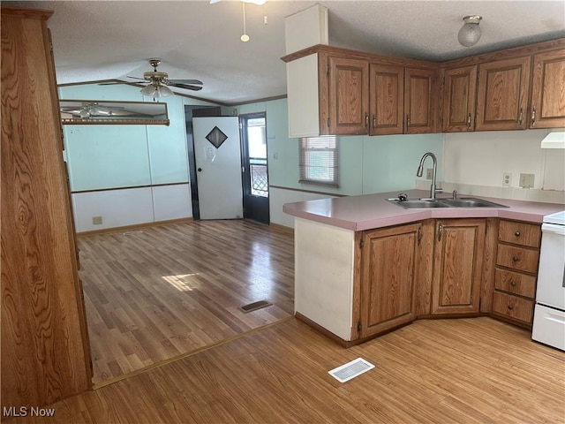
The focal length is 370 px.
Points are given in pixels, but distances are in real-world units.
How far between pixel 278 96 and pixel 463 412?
5.01m

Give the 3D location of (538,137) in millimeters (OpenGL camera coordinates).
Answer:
(2085, 609, -3037)

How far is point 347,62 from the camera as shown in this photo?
274 centimetres

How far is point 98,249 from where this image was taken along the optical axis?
215 inches

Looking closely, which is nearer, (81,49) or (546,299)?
(546,299)

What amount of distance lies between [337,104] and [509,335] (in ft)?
7.01

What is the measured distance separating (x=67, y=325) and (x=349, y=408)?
167 centimetres

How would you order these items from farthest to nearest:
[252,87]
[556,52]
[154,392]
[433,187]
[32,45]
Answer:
[252,87]
[433,187]
[556,52]
[154,392]
[32,45]

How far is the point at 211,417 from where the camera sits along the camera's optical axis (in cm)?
202

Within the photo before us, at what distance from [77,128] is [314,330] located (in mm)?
5286

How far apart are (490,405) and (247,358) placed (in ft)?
4.86

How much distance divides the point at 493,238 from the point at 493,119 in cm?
98

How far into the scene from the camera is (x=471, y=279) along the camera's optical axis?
2.97 meters

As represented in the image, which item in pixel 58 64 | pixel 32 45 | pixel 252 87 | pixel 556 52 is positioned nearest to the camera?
pixel 32 45

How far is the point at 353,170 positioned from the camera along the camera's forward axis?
4.86 meters

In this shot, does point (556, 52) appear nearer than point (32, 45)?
No

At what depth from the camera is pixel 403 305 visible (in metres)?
2.87

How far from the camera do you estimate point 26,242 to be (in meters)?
1.98

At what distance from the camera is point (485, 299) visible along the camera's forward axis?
9.78 feet

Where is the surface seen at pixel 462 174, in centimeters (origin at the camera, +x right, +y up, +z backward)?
(173, 36, -358)

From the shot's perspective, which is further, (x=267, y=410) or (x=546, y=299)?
(x=546, y=299)

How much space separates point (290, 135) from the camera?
3.02 meters

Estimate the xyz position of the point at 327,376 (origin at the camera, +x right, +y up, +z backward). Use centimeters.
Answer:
(29, -104, -234)
